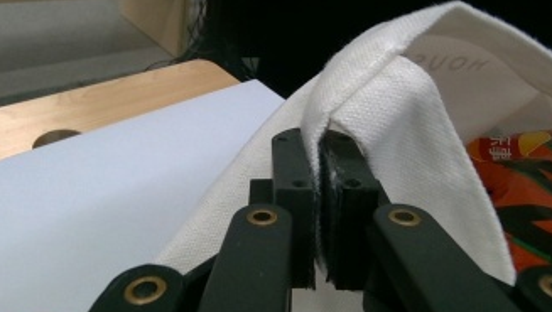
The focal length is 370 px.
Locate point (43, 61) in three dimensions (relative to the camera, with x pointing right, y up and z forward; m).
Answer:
(-1.012, 0.411, 1.561)

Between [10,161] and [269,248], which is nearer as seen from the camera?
[269,248]

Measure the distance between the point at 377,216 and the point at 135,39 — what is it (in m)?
2.06

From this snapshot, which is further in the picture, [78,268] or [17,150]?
[17,150]

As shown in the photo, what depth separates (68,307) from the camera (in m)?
0.23

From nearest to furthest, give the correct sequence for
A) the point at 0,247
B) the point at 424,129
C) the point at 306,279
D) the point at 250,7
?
the point at 306,279 → the point at 424,129 → the point at 0,247 → the point at 250,7

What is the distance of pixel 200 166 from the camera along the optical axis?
1.137 ft

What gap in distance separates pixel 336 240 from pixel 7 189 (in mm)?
299

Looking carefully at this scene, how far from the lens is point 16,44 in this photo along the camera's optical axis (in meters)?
1.61

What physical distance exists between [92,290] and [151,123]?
7.25 inches

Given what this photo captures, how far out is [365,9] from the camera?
113.7 centimetres

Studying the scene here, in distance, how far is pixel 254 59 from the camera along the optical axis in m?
1.54

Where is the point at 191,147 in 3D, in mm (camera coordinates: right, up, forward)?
(-84, 8, 364)

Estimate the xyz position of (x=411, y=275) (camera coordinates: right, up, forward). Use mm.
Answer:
(21, -19, 58)

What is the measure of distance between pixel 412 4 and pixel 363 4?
15.7 cm

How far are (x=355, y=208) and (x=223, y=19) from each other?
1.44 metres

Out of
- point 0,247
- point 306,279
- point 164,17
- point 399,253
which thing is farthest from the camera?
point 164,17

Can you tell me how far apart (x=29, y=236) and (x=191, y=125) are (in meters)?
0.18

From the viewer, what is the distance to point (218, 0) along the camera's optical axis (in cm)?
134.3

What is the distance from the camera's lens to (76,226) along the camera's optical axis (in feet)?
0.89

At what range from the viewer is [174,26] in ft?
5.83

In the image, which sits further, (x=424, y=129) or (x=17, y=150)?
(x=17, y=150)

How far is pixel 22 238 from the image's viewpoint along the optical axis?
254 millimetres
